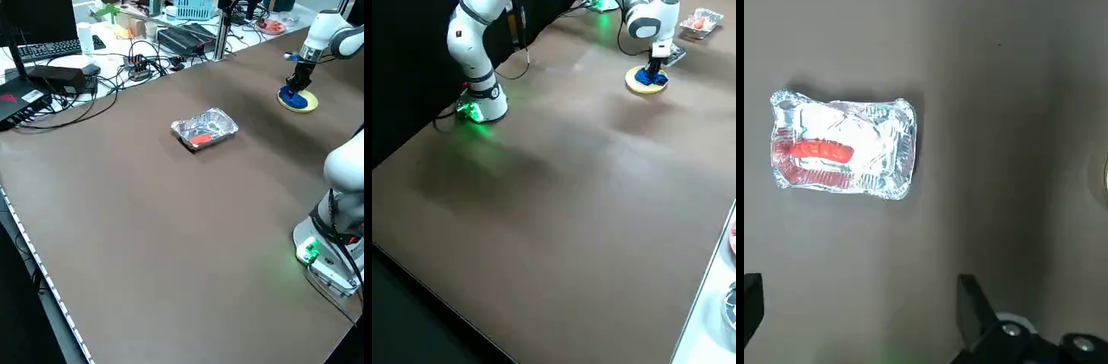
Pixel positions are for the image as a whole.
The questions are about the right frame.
Distance from the claw tips to the wrinkled aluminum foil pan at x=891, y=155 is estimated at 39.4 cm.
Distance from the claw tips to the red-orange sausages at x=822, y=151 is estimated at 40.5 cm.
